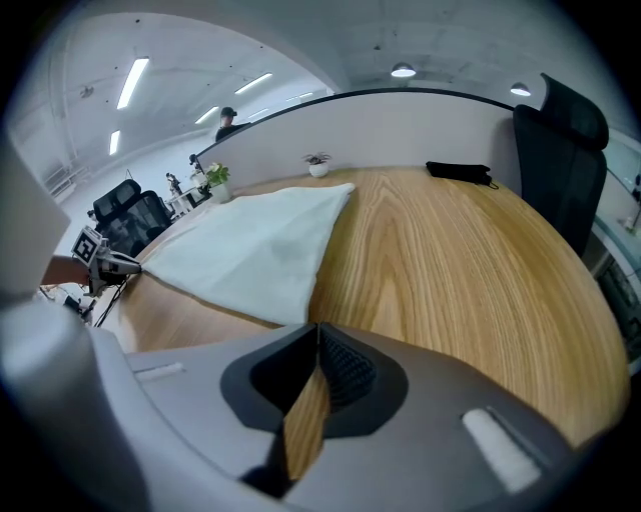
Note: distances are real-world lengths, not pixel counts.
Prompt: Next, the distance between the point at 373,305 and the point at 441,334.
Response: 0.056 m

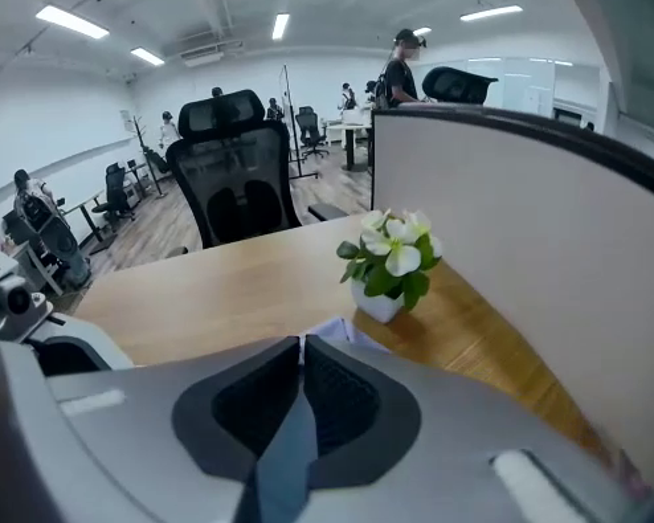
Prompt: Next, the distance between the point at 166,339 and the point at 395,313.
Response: 0.336 m

